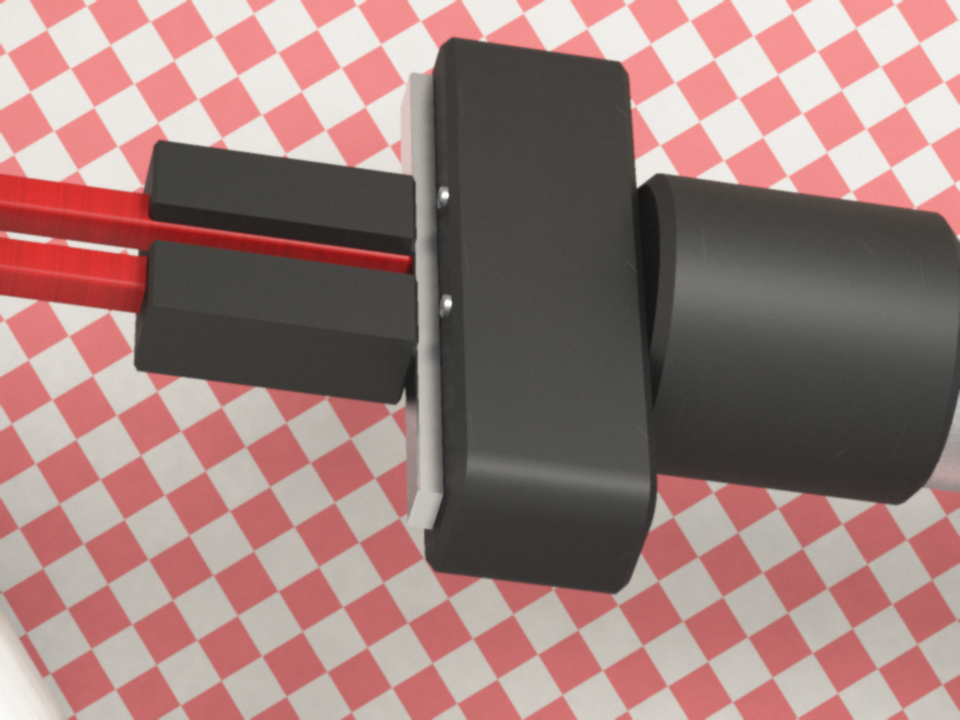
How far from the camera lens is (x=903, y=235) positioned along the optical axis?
3.252ft

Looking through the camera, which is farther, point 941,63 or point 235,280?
point 941,63

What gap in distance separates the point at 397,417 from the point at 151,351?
0.527 feet

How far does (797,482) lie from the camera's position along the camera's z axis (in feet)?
3.27

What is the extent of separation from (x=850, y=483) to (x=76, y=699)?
0.22 metres

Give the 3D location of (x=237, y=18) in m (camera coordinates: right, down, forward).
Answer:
(-0.062, -0.088, 1.134)

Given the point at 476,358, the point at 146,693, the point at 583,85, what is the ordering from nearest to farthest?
the point at 476,358, the point at 583,85, the point at 146,693

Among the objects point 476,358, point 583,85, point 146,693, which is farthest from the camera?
point 146,693

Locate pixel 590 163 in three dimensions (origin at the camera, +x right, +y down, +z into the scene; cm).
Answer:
(2.5, -4.5, 100.8)

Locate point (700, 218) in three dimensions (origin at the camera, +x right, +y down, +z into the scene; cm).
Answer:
(4.9, -3.1, 98.0)

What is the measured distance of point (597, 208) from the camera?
998 mm

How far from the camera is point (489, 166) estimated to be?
1.00 metres

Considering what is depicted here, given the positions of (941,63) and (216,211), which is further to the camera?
(941,63)

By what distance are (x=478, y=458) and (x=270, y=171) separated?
0.317 feet

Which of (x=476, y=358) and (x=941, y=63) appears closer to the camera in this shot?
(x=476, y=358)

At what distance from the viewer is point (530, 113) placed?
1015 millimetres

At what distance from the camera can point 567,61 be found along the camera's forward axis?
1030mm

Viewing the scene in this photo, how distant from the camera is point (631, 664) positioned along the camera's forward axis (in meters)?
1.11

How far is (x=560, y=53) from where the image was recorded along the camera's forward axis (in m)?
1.03

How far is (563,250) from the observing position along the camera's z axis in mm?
987

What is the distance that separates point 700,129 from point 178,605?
18.1cm

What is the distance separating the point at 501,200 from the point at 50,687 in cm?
19.9

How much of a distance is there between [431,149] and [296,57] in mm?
124
